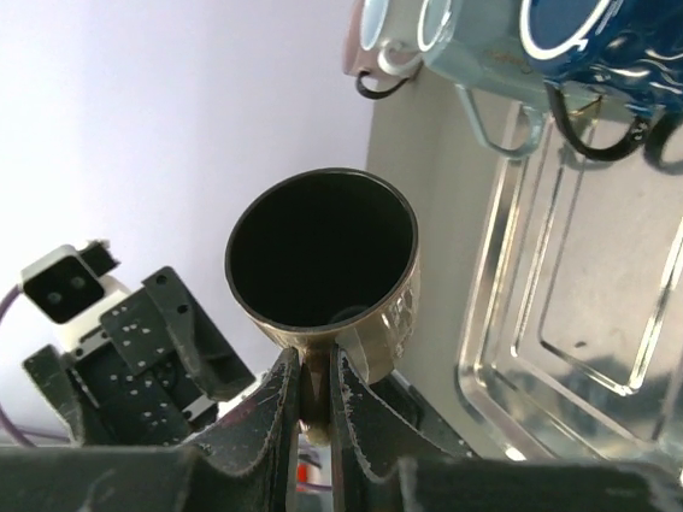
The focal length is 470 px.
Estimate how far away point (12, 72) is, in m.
0.69
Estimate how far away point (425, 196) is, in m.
0.55
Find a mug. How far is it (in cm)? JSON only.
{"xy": [323, 249], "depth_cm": 18.8}
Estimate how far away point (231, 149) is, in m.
0.78
